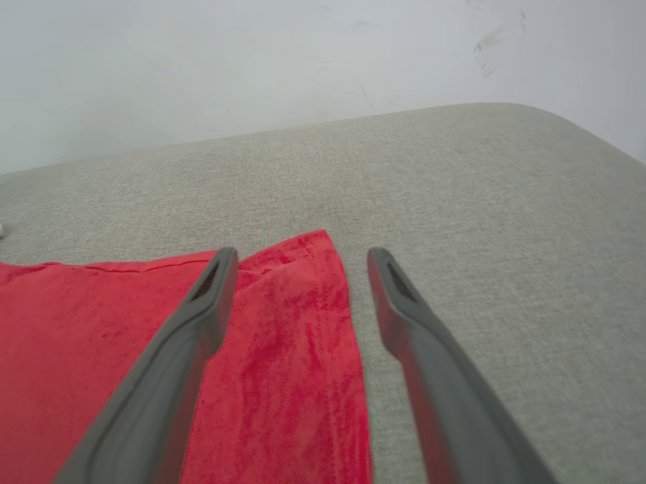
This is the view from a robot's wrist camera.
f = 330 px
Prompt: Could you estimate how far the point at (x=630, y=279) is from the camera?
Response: 19 cm

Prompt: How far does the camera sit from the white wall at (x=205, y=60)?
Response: 50 cm

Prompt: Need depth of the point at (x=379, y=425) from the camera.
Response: 14 cm

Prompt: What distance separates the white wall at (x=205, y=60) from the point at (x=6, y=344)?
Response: 47 cm

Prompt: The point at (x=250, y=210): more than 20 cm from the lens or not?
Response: yes

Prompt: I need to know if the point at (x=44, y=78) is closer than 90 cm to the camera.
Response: yes

